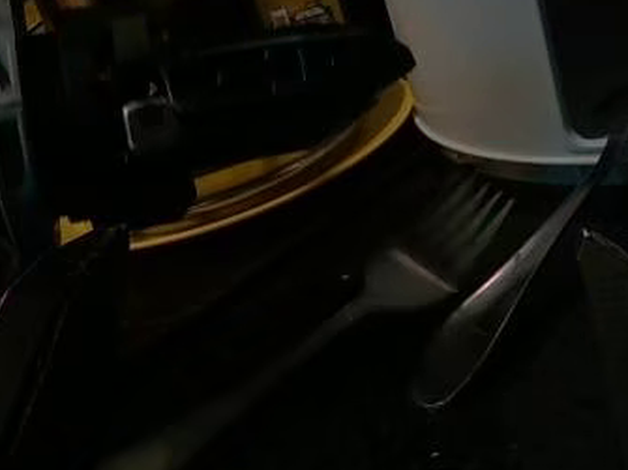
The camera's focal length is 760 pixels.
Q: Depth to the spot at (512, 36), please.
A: It's 274 mm away.
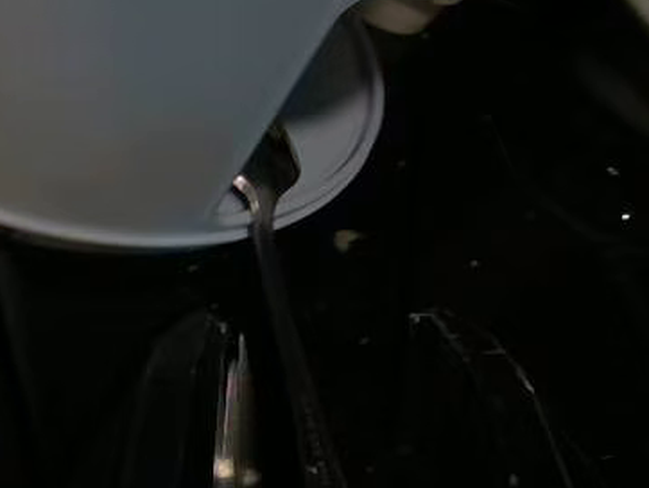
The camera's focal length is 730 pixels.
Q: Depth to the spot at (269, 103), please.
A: It's 163 mm away.
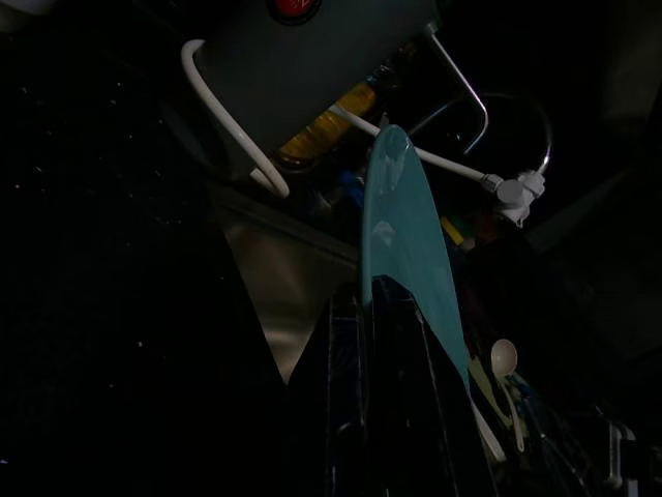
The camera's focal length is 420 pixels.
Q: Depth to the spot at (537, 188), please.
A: It's 497 mm away.
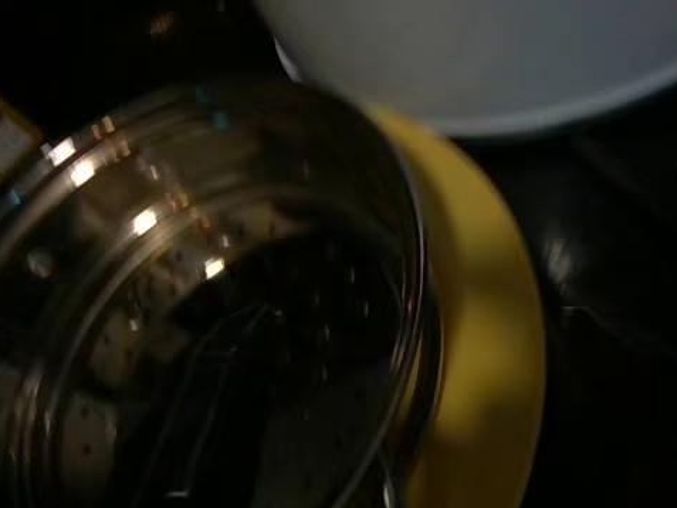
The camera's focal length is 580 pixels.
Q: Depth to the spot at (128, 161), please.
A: It's 185 mm away.
